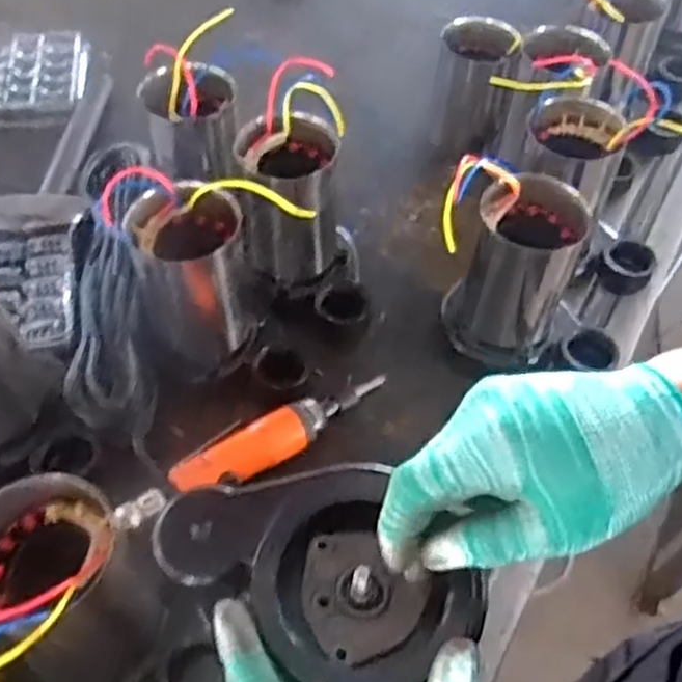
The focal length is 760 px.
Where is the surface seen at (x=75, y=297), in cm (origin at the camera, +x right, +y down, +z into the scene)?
(-25.8, -4.3, 74.1)

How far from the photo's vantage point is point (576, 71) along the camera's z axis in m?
0.711

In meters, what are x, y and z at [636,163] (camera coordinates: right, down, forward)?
(0.342, -0.205, 0.865)

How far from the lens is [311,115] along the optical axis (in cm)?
68.8

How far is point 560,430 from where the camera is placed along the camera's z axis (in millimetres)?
327

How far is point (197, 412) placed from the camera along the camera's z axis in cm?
70.1

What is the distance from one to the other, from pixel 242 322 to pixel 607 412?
42.4 centimetres

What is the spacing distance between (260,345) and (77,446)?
180 millimetres

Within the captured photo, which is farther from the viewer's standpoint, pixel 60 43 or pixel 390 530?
pixel 60 43

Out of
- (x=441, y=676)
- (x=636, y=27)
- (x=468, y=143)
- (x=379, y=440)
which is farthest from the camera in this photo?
(x=468, y=143)

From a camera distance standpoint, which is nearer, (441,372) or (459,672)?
(459,672)

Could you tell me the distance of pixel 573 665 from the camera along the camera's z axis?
1270 millimetres

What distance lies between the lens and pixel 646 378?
1.148 ft

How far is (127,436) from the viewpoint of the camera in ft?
2.124

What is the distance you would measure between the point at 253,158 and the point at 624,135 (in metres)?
0.337

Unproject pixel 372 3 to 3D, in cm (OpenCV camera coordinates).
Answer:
(4.7, -50.8, 113.0)

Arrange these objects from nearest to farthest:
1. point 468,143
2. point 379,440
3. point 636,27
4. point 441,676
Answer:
point 441,676 → point 379,440 → point 636,27 → point 468,143

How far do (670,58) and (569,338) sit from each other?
0.477 metres

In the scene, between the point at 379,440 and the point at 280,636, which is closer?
the point at 280,636

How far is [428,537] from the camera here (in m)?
0.356

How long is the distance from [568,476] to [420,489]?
0.064m

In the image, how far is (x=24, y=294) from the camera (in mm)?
742

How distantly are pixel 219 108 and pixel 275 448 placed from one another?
327 millimetres
